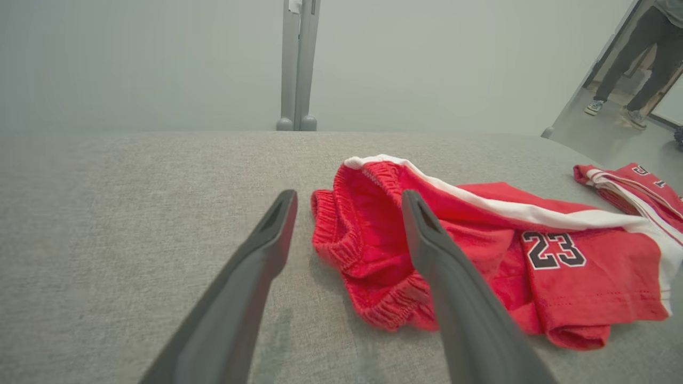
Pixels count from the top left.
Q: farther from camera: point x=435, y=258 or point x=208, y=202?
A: Point x=208, y=202.
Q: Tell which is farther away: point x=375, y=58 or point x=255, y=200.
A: Point x=375, y=58.
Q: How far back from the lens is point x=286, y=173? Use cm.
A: Roughly 25.6 cm.
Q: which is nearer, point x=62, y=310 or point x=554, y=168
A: Point x=62, y=310.
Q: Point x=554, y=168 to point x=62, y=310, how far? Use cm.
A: Roughly 53.3 cm.
